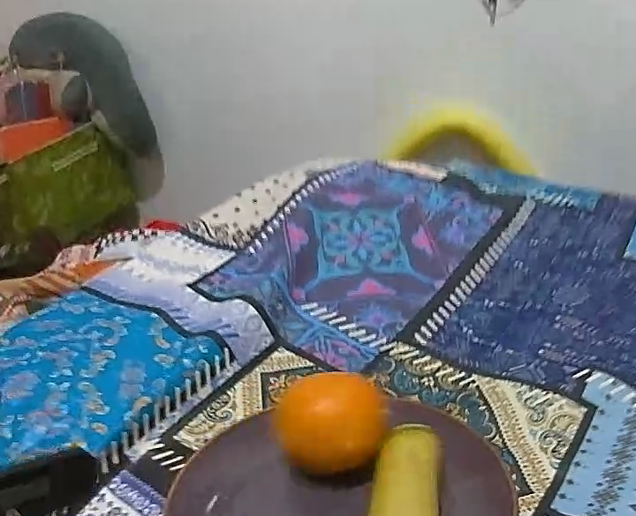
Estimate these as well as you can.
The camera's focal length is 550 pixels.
Which is the closer of the two, the surface at (199, 341) or the surface at (534, 19)?
The surface at (199, 341).
For this image, is the camera closer to the surface at (589, 9) or not, when compared with the surface at (547, 208)? Answer yes or no.
No.
So how far away from us is the surface at (195, 4) in this picture?
138.9 cm.
